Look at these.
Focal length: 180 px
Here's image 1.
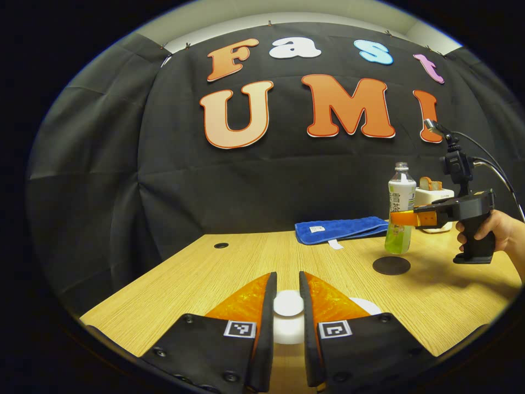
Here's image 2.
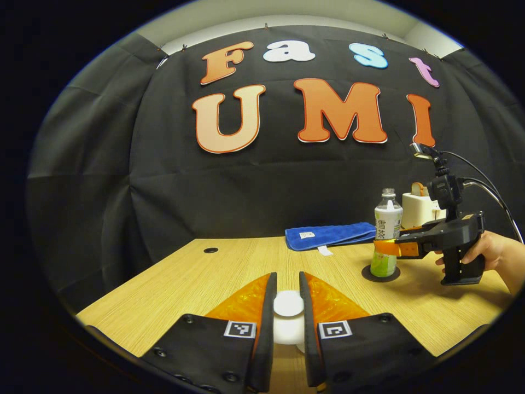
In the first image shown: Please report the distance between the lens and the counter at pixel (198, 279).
14.4 inches

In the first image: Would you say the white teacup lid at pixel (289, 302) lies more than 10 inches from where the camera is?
no

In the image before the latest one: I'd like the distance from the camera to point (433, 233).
15.0 inches

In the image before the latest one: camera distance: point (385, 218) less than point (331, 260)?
no

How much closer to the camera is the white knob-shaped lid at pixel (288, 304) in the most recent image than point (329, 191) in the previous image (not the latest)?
21.2 inches

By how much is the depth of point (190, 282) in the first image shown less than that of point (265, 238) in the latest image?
14.6 inches

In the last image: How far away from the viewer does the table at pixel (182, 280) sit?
14.7 inches

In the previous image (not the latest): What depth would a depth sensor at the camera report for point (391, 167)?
20.9 inches

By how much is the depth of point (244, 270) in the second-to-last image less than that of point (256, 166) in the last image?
9.7 inches

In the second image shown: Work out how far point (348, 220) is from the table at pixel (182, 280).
24.7 inches

